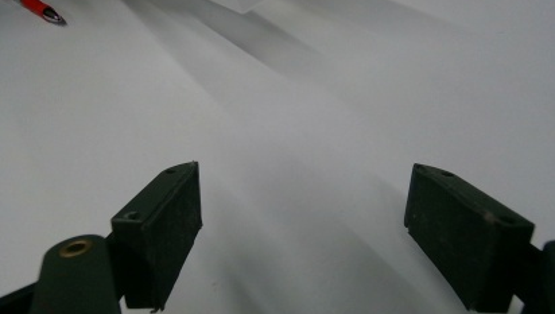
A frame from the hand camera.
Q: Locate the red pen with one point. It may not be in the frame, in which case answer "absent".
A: (41,10)
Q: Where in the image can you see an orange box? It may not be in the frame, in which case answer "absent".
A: absent
